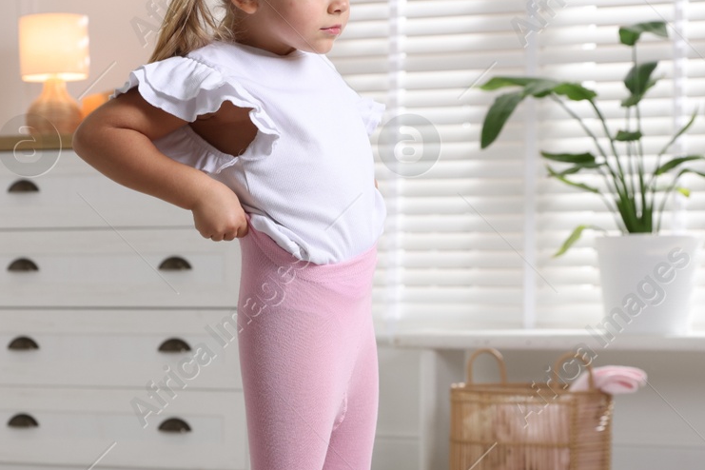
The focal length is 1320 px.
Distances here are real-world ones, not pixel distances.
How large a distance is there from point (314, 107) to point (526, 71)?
208cm

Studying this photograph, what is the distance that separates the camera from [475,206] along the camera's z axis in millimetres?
3300

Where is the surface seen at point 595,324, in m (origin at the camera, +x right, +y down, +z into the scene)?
(0.57, 0.22, 3.19)

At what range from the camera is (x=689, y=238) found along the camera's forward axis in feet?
9.61

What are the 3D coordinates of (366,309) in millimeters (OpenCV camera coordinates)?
(14, 75, 1325)

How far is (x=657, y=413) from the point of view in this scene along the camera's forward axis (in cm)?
312

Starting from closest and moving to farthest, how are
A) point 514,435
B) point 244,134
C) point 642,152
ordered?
point 244,134 < point 514,435 < point 642,152

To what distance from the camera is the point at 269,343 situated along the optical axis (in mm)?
1244

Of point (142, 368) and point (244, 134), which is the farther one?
point (142, 368)

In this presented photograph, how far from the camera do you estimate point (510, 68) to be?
3320mm

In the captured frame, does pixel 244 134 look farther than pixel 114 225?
No

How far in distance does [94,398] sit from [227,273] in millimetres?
417

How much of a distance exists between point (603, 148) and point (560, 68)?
224mm

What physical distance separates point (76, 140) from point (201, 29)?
0.18 metres

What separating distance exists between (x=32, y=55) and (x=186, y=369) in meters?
0.92

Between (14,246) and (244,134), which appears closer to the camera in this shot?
(244,134)

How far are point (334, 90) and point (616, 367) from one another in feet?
5.22

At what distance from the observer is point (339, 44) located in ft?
11.3

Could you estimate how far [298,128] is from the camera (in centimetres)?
127

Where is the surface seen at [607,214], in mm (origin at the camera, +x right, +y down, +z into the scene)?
(602, -45, 3226)

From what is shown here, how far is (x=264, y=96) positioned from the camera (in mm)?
1259

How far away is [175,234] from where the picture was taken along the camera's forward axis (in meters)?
2.87

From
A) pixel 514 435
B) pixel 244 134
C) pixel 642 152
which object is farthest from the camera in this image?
pixel 642 152
